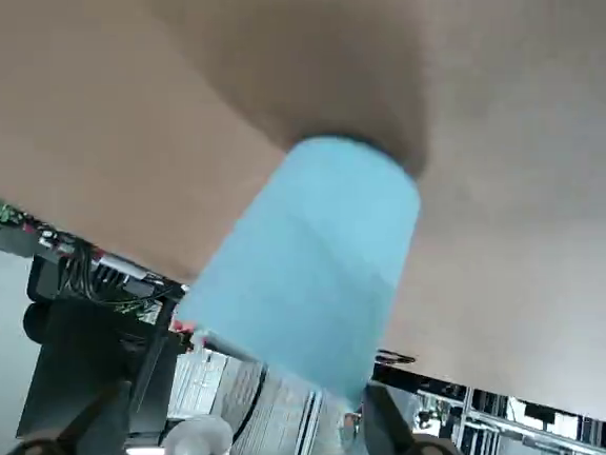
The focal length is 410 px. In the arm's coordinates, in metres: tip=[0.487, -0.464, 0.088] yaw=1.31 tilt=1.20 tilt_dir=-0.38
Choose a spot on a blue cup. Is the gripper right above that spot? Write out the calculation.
Blue cup: pixel (311, 254)
Going straight down, the gripper lands at: (320, 163)
Error right in the image ≈ 0.007 m (as if seen from straight overhead; perspective puts the point's pixel left of the landing spot)
Error up in the image ≈ 0.039 m (as if seen from straight overhead; perspective puts the point's pixel below the landing spot)
Image right, in the arm's axes = (cos(yaw), sin(yaw)) = (cos(1.31), sin(1.31)) = (0.258, 0.966)
Image up, in the arm's axes = (-sin(yaw), cos(yaw)) = (-0.966, 0.258)
Move = error right * image right + error up * image up = 0.007 * (0.258, 0.966) + 0.039 * (-0.966, 0.258) = (-0.036, 0.017) m
Goal = tip + move = (0.487, -0.464) + (-0.036, 0.017) = (0.451, -0.447) m
Length of the move = sqrt((-0.036)^2 + 0.017^2) = 0.040 m
Lined up (within 0.02 m)? 0.040 >= 0.02, so no
